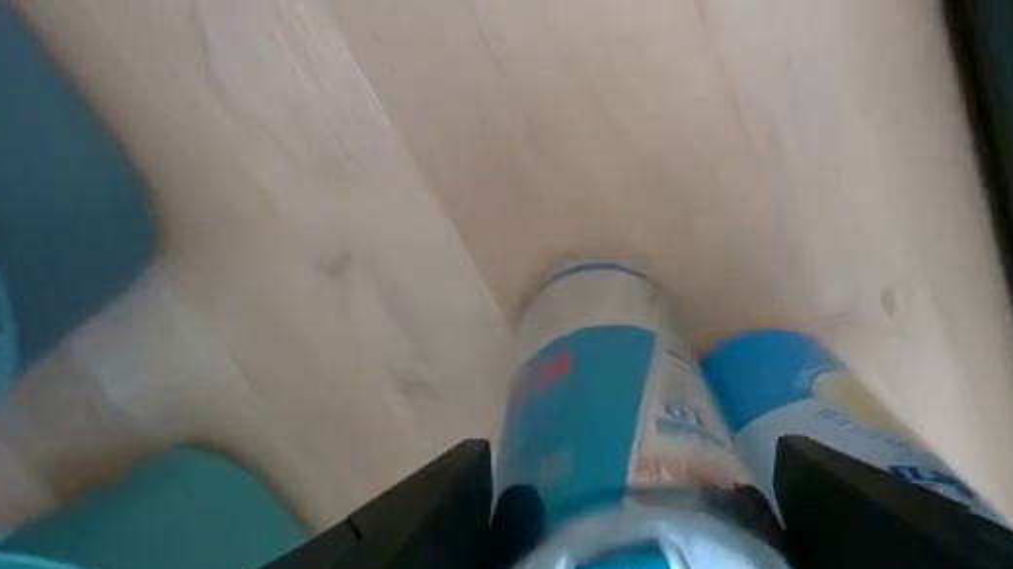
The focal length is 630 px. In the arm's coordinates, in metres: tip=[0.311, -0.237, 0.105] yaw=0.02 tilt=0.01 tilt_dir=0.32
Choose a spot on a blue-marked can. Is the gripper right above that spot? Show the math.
Blue-marked can: at (616, 486)
Spot straight below the gripper: (632, 462)
Gap right in the picture ≈ -0.005 m
Gap up in the picture ≈ 0.007 m (as if seen from straight overhead; perspective puts the point's pixel below the landing spot)
Picture right, in the arm's axes = (cos(yaw), sin(yaw)) = (cos(0.02), sin(0.02)) = (1.000, 0.020)
Picture up, in the arm's axes = (-sin(yaw), cos(yaw)) = (-0.020, 1.000)
Move = gap right × picture right + gap up × picture up = -0.005 × (1.000, 0.020) + 0.007 × (-0.020, 1.000) = (-0.005, 0.007) m
Goal = tip + move = (0.311, -0.237) + (-0.005, 0.007) = (0.306, -0.230) m
Distance to move = √((-0.005)² + 0.007²) = 0.009 m
Lined up (within 0.02 m)? 0.009 < 0.02, so yes
